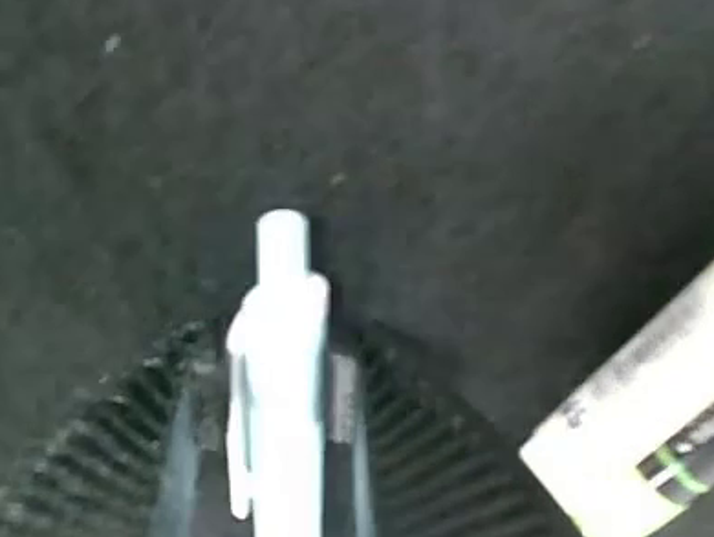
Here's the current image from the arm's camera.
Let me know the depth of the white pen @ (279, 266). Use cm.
About 10.9 centimetres.
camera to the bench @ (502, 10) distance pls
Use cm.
Maybe 9.4 centimetres.
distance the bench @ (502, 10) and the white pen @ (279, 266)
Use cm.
4.2 centimetres
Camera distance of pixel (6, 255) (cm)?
Around 11.5 centimetres.
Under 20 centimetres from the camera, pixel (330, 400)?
Yes
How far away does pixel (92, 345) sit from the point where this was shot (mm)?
Around 123 millimetres.
